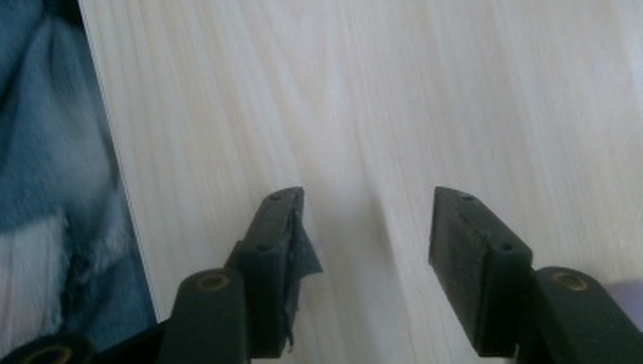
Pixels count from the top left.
real distance the surface at 41,210 to the surface at 608,174 (cm) = 19.5
3D distance between the surface at 123,199 and the surface at 4,312 (cm) = 4.4
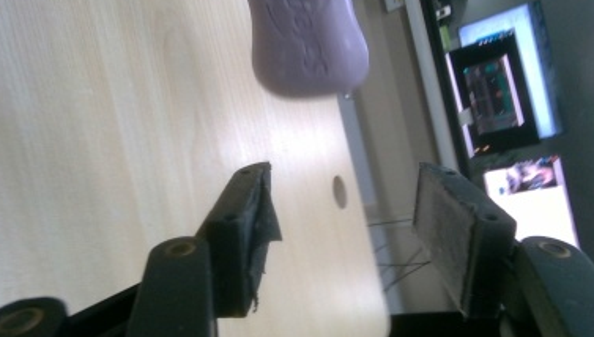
real distance the surface at 25,208 to the surface at 241,329 (cm) = 17.2
3D distance between the surface at 481,271 and the surface at 158,126 (cm) = 21.6
